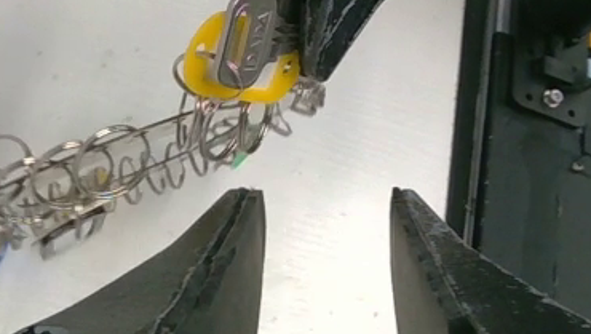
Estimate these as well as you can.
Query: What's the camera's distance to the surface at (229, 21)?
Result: roughly 0.167 metres
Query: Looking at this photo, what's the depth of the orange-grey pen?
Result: no orange-grey pen visible
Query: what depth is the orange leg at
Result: orange leg not found
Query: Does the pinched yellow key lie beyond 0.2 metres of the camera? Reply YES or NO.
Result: NO
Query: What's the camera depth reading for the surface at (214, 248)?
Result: roughly 0.107 metres
